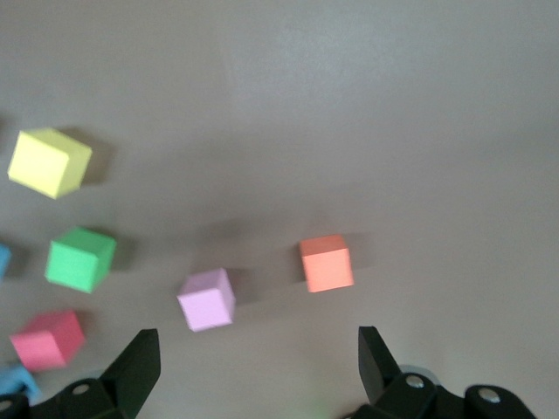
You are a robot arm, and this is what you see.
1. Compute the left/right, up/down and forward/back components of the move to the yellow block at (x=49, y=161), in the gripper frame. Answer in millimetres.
Move the gripper 278 millimetres to the left, 92 millimetres up and 271 millimetres forward.
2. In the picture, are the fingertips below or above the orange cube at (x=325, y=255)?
The fingertips appear below the orange cube at (x=325, y=255) in the picture.
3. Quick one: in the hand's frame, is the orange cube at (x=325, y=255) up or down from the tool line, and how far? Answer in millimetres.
The up/down move of the end effector in its own frame that lines it up with the orange cube at (x=325, y=255) is 39 millimetres down.
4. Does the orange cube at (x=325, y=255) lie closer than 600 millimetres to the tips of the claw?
yes
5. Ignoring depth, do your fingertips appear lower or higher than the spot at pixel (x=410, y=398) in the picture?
The fingertips are higher in the picture.
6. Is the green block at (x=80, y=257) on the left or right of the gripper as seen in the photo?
I'd say left.
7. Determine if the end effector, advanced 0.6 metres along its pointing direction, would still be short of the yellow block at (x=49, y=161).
no
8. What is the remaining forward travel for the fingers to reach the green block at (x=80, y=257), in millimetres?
Roughly 298 millimetres.
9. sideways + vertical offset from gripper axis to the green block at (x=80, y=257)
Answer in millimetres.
The alignment correction needed for the green block at (x=80, y=257) in the gripper's frame is 262 millimetres to the left and 38 millimetres down.
